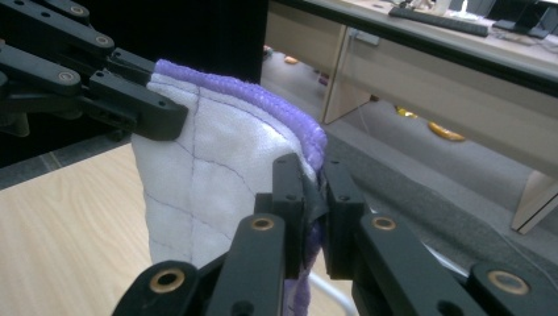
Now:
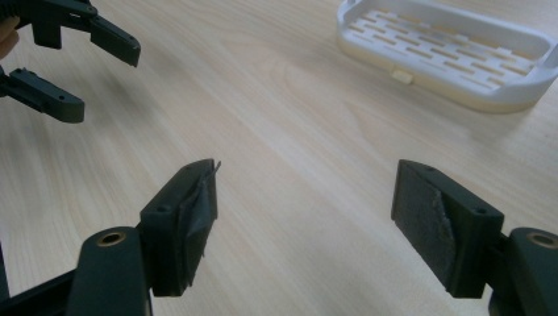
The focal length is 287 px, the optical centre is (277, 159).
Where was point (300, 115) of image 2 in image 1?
out of view
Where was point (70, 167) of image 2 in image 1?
out of view
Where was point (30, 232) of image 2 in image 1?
out of view
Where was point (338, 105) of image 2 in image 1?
out of view
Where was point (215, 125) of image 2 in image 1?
out of view
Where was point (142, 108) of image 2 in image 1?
out of view
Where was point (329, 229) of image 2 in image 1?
out of view
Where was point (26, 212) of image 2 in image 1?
out of view
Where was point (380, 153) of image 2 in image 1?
out of view
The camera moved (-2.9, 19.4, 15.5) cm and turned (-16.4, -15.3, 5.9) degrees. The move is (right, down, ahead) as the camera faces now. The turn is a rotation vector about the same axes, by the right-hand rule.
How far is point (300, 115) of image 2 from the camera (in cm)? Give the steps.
Same point in image 1: out of view, so can't triangulate
Depth: about 22.5 cm
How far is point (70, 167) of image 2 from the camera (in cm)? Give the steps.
Same point in image 1: out of view, so can't triangulate
Depth: about 23.6 cm
